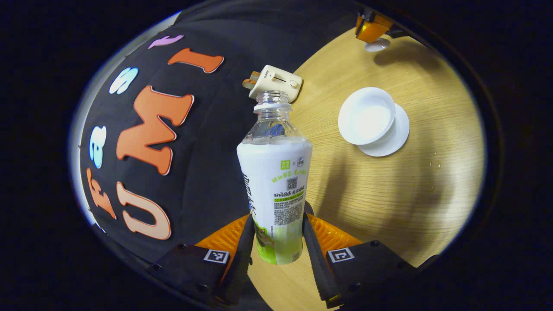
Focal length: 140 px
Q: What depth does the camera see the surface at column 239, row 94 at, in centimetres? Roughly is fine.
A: 57 centimetres
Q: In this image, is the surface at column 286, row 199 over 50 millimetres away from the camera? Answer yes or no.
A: Yes
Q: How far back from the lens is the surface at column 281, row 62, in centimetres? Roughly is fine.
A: 64 centimetres
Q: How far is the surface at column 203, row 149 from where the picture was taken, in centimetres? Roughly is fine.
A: 52 centimetres
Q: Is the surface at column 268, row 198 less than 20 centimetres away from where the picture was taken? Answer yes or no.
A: Yes
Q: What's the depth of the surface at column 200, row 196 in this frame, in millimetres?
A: 509 millimetres
